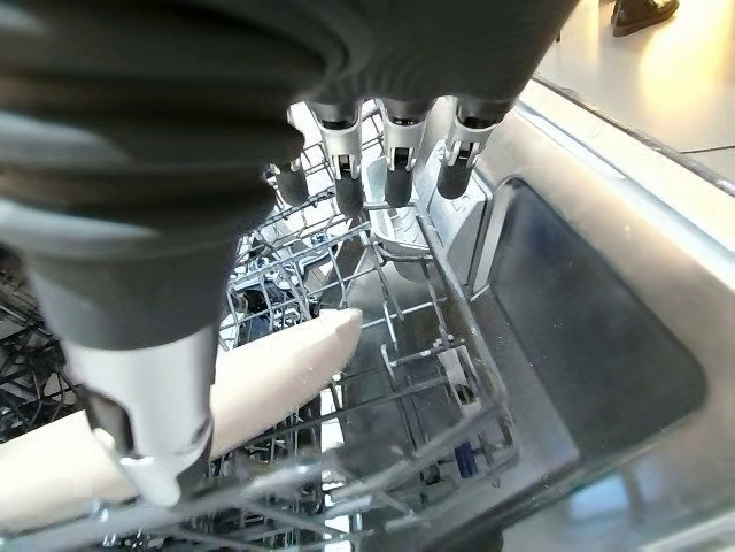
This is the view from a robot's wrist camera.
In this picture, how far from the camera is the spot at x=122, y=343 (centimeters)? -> It's 6.2 centimeters away.
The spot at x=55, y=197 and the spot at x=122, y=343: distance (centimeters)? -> About 2.6 centimeters.
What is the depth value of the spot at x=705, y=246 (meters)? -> Approximately 0.162 meters.
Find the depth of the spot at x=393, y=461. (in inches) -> That's 6.2 inches.
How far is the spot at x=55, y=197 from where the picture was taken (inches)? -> 1.8 inches.
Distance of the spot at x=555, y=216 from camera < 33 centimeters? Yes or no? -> yes
